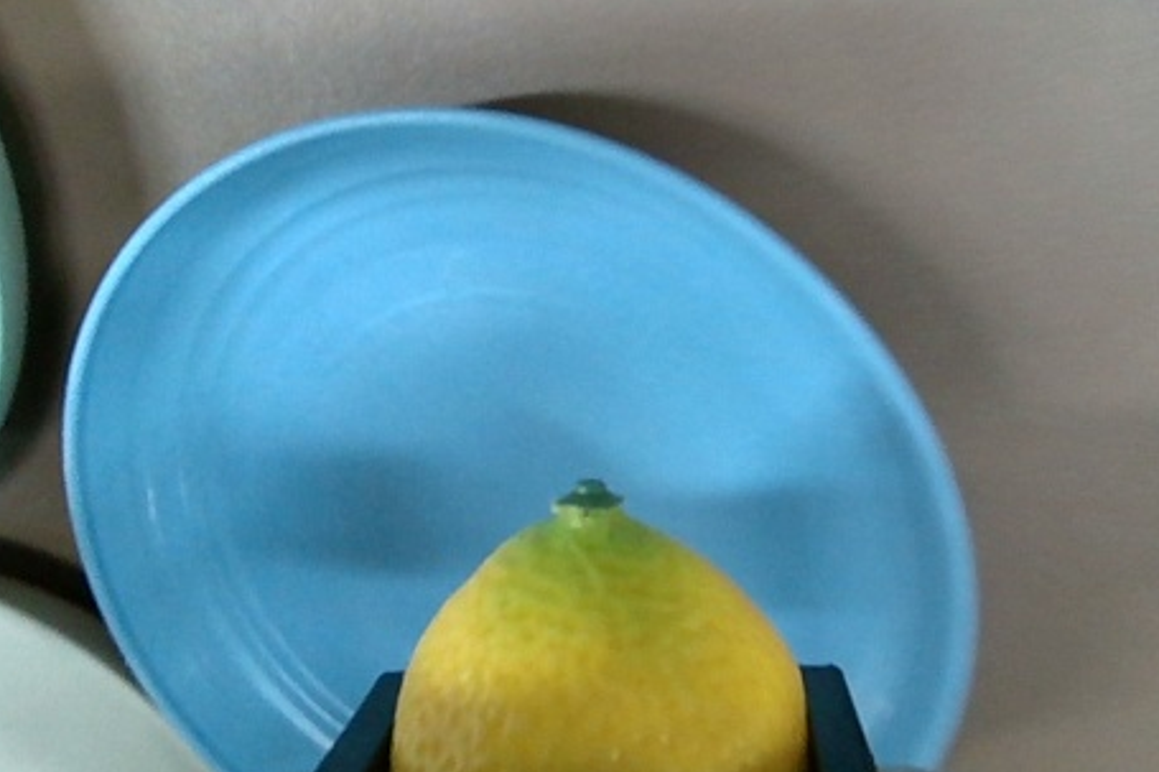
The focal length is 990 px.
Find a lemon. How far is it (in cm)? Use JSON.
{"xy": [599, 724], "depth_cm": 12.6}
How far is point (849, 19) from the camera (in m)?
0.180
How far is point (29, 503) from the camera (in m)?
0.269
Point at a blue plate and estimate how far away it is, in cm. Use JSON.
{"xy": [368, 345], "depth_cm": 21.6}
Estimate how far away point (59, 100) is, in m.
0.224
